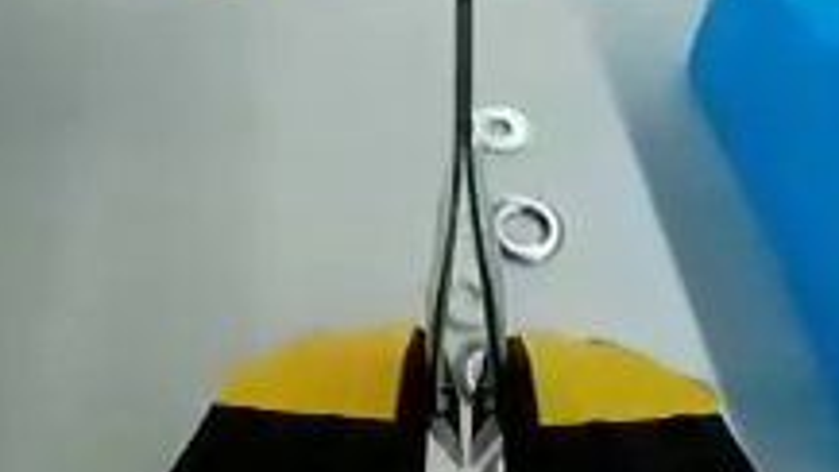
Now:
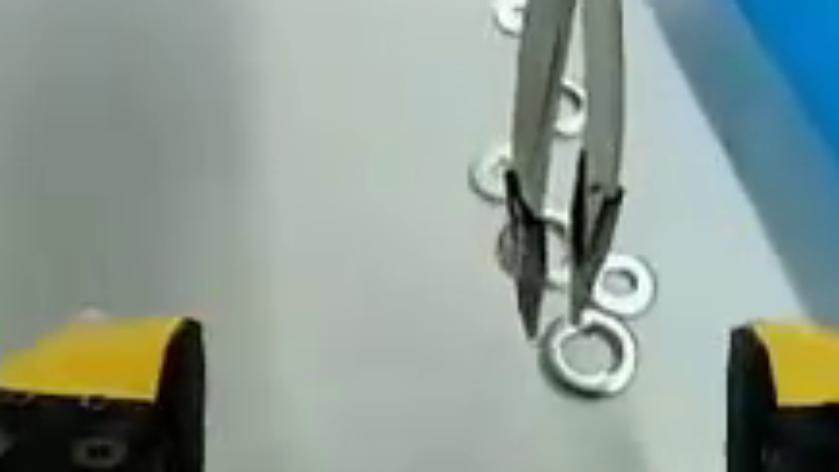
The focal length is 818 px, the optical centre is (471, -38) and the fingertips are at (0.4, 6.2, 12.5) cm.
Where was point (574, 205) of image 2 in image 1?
[489, 336]
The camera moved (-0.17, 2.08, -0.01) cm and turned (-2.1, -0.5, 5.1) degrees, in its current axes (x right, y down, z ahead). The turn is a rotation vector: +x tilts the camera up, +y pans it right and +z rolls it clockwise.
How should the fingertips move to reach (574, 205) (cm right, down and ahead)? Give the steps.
In image 1: (489, 336)
Lens distortion: too large to triangulate
Depth ≈ 10.3 cm
Right of the camera = (x - centre x) * depth / focal length = (574 - 471) * 10.3 / 818 = 1.3 cm
Down from the camera = (y - centre y) * depth / focal length = (205 - (-38)) * 10.3 / 818 = 3.1 cm
From the fingertips = (right, down, depth) - fingertips = (1.3, 3.1, 10.3) - (0.4, 6.2, 12.5) = (0.9, -3.1, -2.2) cm
Is that point where the fingertips would close? no
